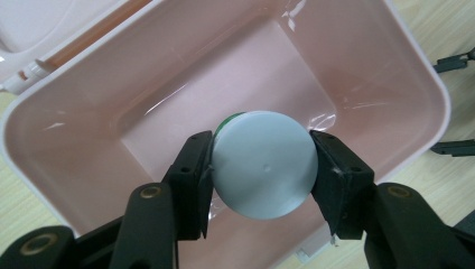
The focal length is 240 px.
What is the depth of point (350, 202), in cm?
7.4
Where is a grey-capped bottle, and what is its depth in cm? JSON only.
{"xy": [262, 163], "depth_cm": 9.0}
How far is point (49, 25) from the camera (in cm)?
23.0
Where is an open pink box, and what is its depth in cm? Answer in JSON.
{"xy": [73, 112], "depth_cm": 17.2}
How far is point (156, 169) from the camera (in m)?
0.25
